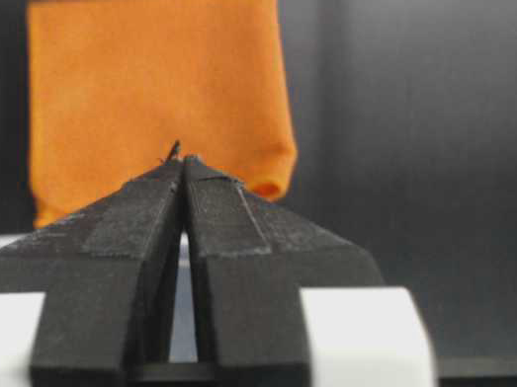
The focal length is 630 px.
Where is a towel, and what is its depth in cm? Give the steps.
Location: (134, 73)
Edge pixels: (30, 114), (285, 85)
Size in the image = sqrt((285 - 30)**2 + (114 - 85)**2) = 257 px
Physical size ~ 16.0 cm
Depth = focal length * physical size / size in the image = 630 * 16.0 / 257 = 39.2 cm
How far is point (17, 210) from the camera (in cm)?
38.6
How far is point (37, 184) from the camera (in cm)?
38.2
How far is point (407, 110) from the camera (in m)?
0.399
